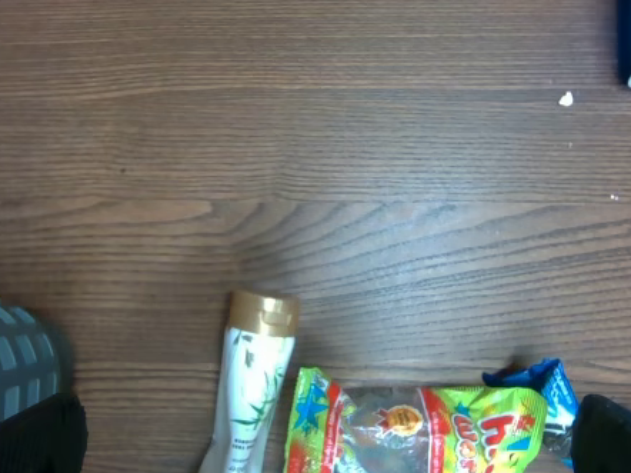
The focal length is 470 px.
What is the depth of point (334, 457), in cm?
31.0
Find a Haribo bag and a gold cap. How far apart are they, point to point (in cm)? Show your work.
Haribo bag: at (396, 449), depth ≈ 30.6 cm
Gold cap: at (261, 312), depth ≈ 30.2 cm
Difference across the image ≈ 12.7 cm
Depth difference = 30.6 − 30.2 = 0.4 cm
Total distance = √(difference across the image² + depth difference²) = √(12.7² + 0.4²) = 12.7 cm
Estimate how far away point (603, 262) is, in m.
0.356
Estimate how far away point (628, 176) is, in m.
0.361
